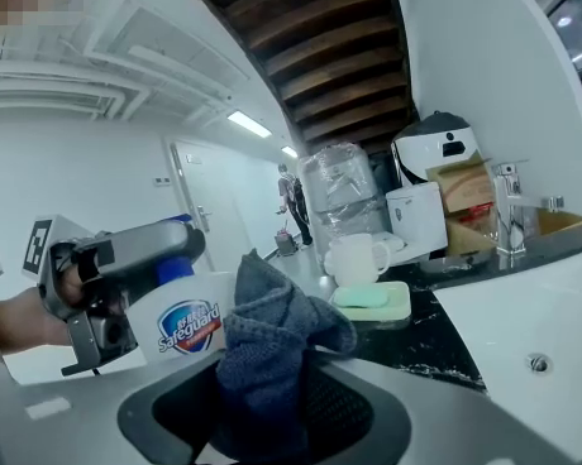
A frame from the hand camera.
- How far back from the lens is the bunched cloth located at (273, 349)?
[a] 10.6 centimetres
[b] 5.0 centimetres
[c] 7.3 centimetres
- c
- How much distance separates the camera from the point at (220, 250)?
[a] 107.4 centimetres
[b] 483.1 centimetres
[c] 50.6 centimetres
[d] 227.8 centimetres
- d
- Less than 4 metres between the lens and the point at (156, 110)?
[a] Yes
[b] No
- a
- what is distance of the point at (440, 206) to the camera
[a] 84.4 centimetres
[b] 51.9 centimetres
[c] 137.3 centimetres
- a
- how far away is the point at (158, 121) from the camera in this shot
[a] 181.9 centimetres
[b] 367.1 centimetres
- a
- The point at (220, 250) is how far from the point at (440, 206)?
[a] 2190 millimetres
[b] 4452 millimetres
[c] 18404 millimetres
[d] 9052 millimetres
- a
